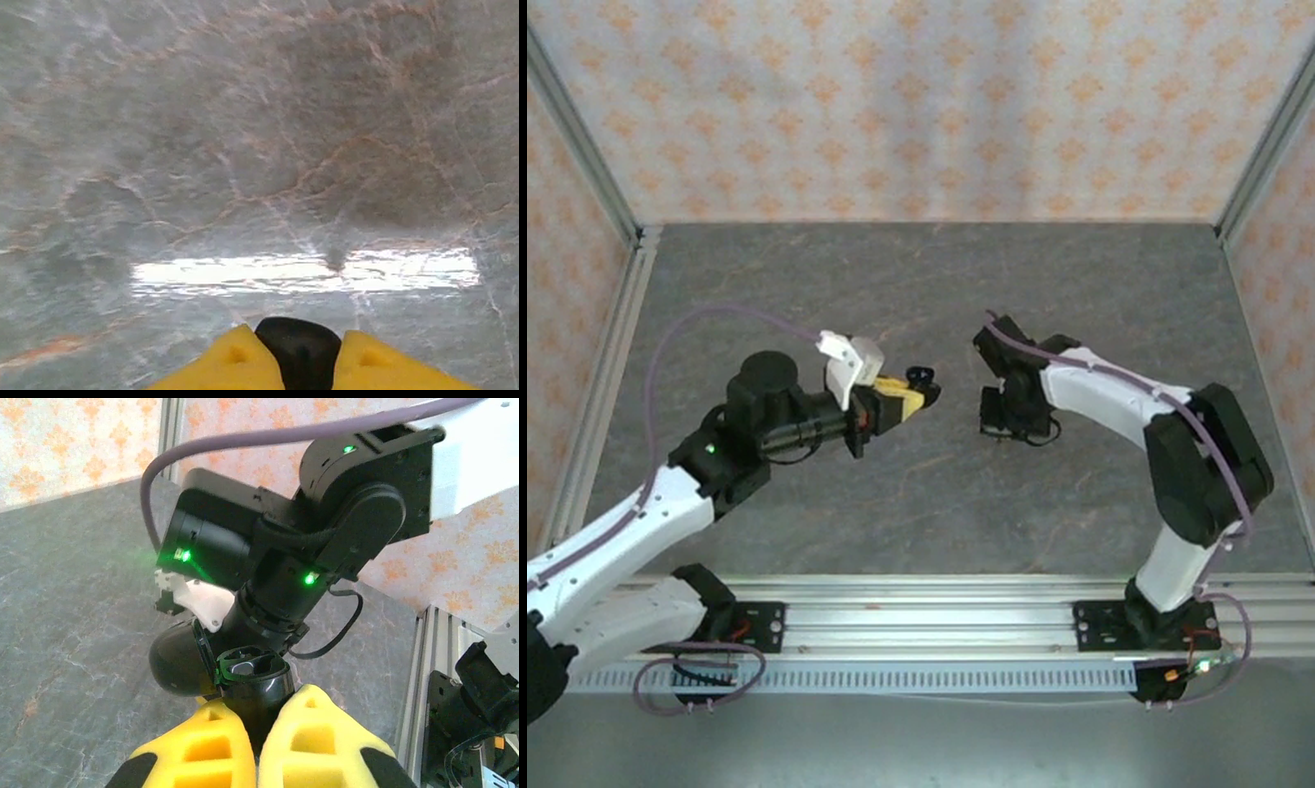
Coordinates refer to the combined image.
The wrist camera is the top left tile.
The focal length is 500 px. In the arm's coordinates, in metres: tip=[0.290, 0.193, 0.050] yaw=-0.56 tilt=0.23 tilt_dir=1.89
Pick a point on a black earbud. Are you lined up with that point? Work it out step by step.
Black earbud: pixel (305, 383)
Where the gripper would land: (338, 273)
Gap right in the image ≈ -0.001 m
Gap up in the image ≈ 0.001 m
Image right, in the arm's axes = (cos(yaw), sin(yaw)) = (cos(-0.56), sin(-0.56)) = (0.847, -0.531)
Image up, in the arm's axes = (-sin(yaw), cos(yaw)) = (0.531, 0.847)
Move = gap right × image right + gap up × image up = -0.001 × (0.847, -0.531) + 0.001 × (0.531, 0.847) = (0.000, 0.001) m
New position = tip + move = (0.290, 0.193) + (0.000, 0.001) = (0.290, 0.194) m
Distance to move = √(0.000² + 0.001²) = 0.001 m
Lined up (within 0.02 m)? 0.001 < 0.02, so yes
